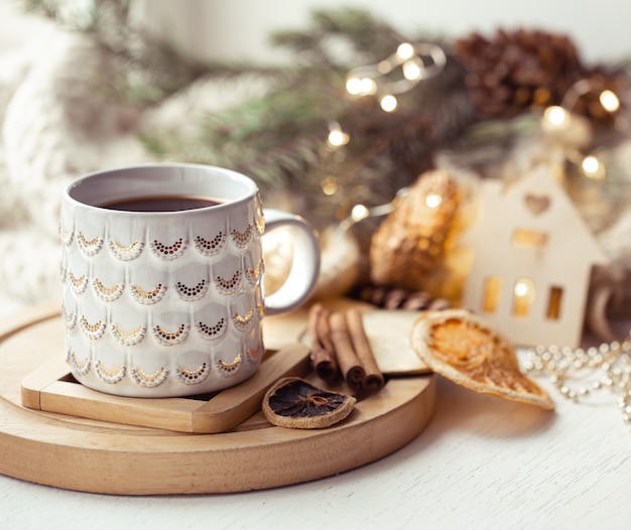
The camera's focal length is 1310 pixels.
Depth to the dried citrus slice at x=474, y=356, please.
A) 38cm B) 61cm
B
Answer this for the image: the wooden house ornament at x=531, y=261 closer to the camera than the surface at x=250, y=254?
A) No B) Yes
A
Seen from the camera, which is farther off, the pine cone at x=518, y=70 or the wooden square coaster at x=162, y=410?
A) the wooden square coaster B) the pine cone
B
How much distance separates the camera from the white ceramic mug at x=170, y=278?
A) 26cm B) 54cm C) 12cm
B
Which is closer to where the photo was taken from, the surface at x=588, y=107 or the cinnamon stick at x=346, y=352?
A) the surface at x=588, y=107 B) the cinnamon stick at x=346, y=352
B
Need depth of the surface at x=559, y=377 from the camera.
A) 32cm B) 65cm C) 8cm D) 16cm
B
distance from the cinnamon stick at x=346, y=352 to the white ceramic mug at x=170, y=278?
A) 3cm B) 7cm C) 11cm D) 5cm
C
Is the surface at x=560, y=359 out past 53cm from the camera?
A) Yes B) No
A
